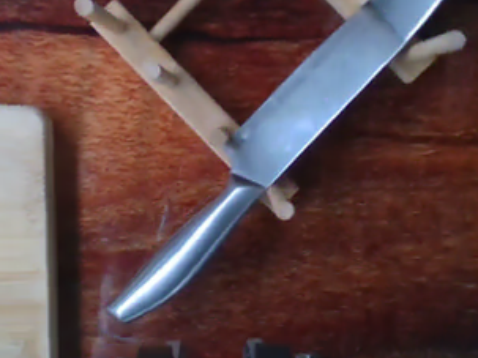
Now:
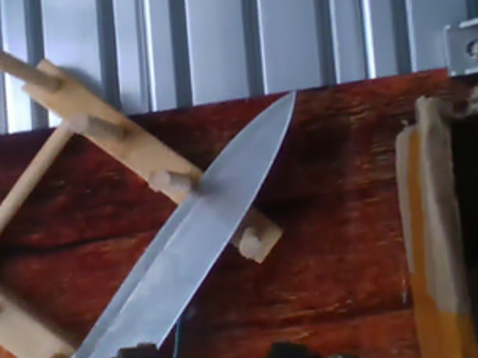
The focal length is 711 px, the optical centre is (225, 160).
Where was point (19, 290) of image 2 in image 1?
[192, 71]
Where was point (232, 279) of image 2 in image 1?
[377, 95]
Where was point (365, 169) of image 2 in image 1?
out of view
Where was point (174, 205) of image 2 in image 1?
[341, 21]
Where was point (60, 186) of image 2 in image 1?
out of view
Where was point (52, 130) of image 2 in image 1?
out of view
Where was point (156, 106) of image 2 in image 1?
out of view
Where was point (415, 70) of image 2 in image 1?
out of view
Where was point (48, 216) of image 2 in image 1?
[225, 10]
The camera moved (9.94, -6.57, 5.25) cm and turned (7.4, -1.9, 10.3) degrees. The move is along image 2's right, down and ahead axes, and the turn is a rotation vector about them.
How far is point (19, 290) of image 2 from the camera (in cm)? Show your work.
Match in image 1: (192, 71)
Lens distortion: small
Without the rotation = (192, 71) rotated by (-7.4, 1.9, -10.3) degrees = (209, 168)
Shift in x = 209 - 19 = 190 px
Pixels from centre = 209 - 225 = -16 px
Depth = (focal length · move right - pixels from centre · move ahead) / shift = (711 · 9.94 - (-16) · 5.25) / 190 = (7067.34 - (-84)) / 190 = 7151.34 / 190 = 37.6 cm
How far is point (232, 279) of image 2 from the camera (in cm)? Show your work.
Match in image 1: (377, 95)
Lens distortion: small
Without the rotation = (377, 95) rotated by (-7.4, 1.9, -10.3) degrees = (395, 158)
Shift in x = 395 - 232 = 163 px
Pixels from centre = 395 - 225 = 170 px
Depth = (focal length · move right - pixels from centre · move ahead) / shift = (711 · 9.94 - 170 · 5.25) / 163 = (7067.34 - 892.5) / 163 = 6174.84 / 163 = 37.9 cm
